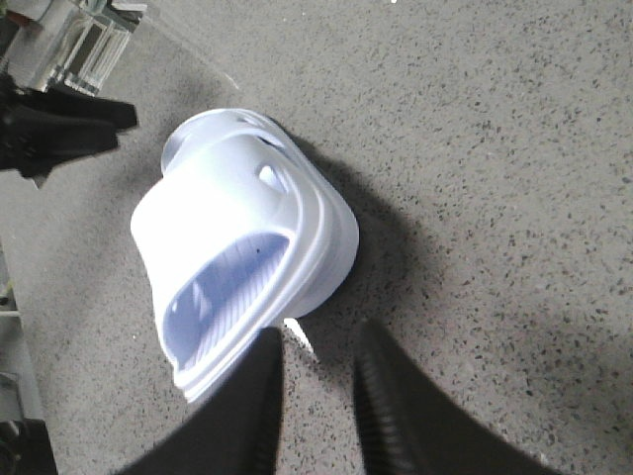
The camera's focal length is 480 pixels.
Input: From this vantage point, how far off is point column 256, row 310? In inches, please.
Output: Somewhere near 8.3 in.
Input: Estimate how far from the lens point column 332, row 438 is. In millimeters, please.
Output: About 251 mm from the camera.
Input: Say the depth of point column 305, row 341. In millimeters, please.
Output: 288 mm.
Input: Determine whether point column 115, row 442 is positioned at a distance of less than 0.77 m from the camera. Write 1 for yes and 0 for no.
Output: 1
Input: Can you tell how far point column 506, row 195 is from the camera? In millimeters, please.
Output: Roughly 240 mm.
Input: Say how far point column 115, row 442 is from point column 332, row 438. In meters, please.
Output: roughly 0.213 m
